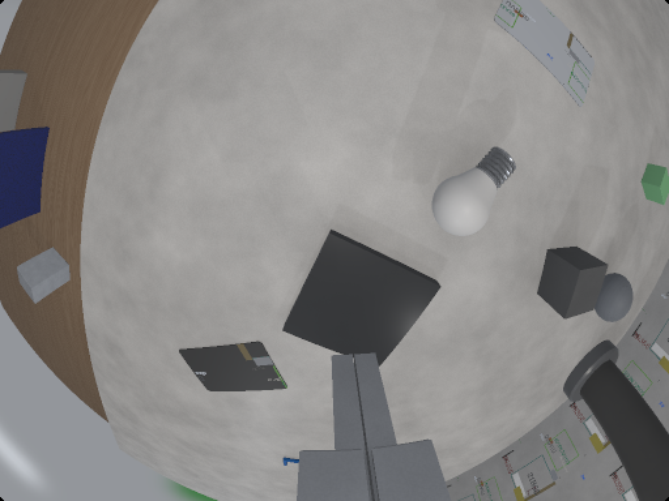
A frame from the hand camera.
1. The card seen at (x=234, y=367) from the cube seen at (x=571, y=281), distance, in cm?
25.1 cm or so.
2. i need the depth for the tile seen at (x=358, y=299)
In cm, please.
The camera is 14.6 cm from the tile seen at (x=358, y=299).
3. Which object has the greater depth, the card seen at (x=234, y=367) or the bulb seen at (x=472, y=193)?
I'd go with the card.
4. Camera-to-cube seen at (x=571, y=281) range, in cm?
Roughly 11.3 cm from the viewpoint.
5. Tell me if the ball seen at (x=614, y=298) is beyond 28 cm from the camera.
No.
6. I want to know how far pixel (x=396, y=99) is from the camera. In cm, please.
Pixel (x=396, y=99) sits about 11.4 cm away.
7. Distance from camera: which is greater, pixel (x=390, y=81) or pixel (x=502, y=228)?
Pixel (x=502, y=228) is the more distant one.
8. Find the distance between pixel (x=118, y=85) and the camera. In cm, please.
The camera is 10.7 cm from pixel (x=118, y=85).
